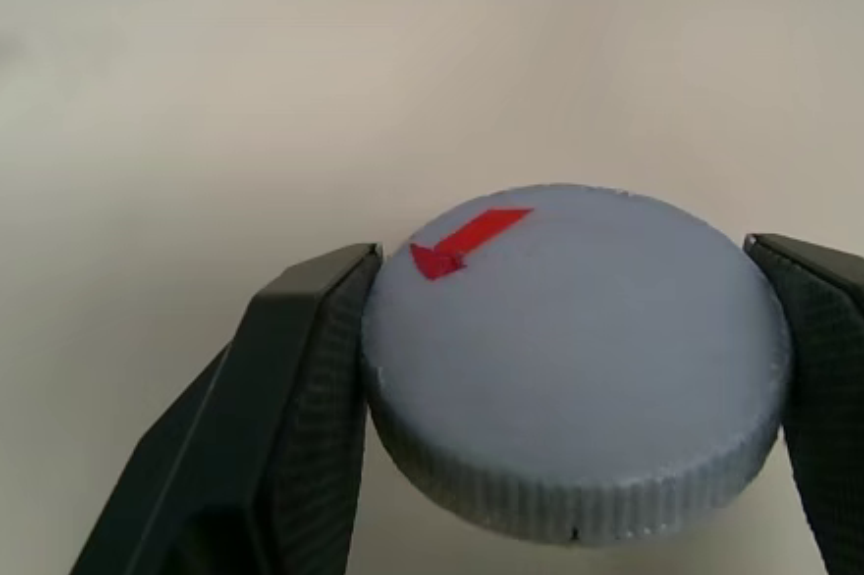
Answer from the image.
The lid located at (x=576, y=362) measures 44 mm across.
